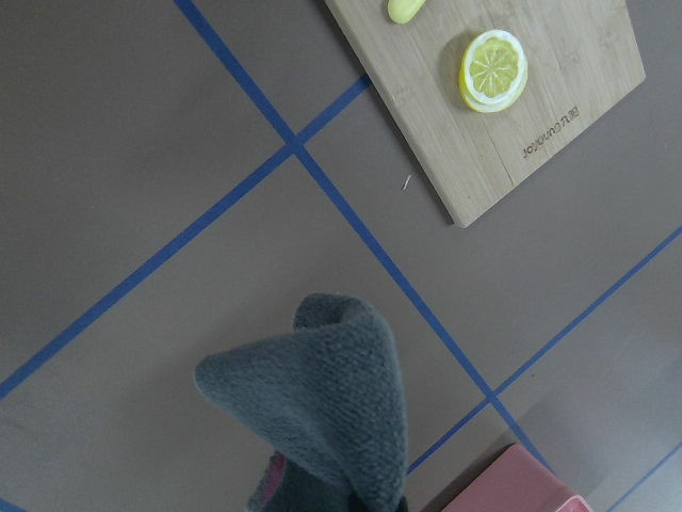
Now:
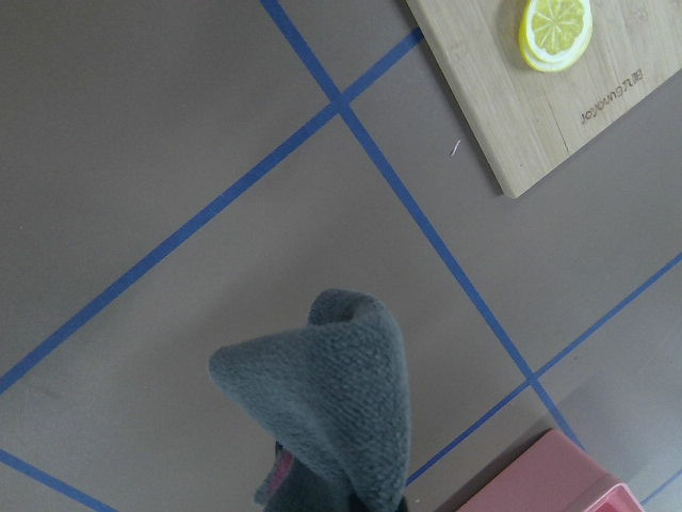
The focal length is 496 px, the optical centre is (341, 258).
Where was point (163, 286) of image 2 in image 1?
[128, 319]
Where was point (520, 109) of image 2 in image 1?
[465, 146]
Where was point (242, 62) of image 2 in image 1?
[200, 109]
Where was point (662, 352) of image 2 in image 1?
[615, 367]
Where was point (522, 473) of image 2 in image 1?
[486, 488]
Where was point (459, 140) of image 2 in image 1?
[410, 175]
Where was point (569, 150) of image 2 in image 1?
[513, 182]
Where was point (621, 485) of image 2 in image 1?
[577, 498]
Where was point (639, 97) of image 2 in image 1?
[577, 132]
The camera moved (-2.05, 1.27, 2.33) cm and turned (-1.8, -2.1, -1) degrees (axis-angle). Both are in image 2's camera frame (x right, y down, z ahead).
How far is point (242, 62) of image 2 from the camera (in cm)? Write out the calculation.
In image 1: (200, 109)
Lens distortion: small
Without the rotation = (200, 109) rotated by (1.8, 2.1, 1) degrees = (221, 91)
Shift in y = 91 − 62 = 29 px
Pixels from centre = 91 − 258 = -167 px
Depth = (focal length × move down − pixels from centre × move ahead) / shift = (496 × 1.27 − (-167) × 2.33) / 29 = (629.92 − (-389.11)) / 29 = 1019.03 / 29 = 35.1 cm
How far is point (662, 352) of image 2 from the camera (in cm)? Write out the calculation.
In image 1: (615, 367)
Lens distortion: small
Without the rotation = (615, 367) rotated by (1.8, 2.1, 1) degrees = (635, 358)
Shift in x = 635 − 662 = -27 px
Pixels from centre = 635 − 341 = 294 px
Depth = (focal length × move right − pixels from centre × move ahead) / shift = (496 × (-2.05) − 294 × 2.33) / (-27) = (-1016.8 − 685.02) / (-27) = -1701.82 / (-27) = 63.0 cm
